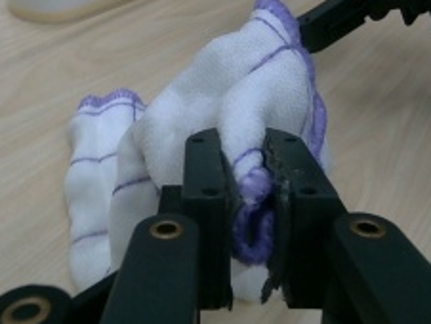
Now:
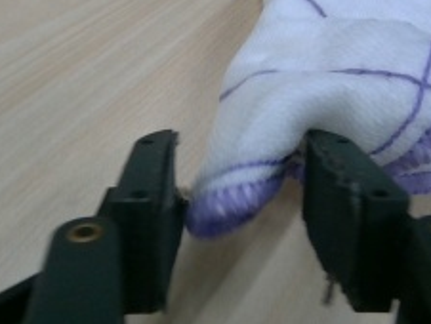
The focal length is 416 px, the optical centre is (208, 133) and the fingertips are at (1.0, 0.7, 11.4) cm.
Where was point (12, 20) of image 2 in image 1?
[42, 92]
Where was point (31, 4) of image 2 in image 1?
[54, 84]
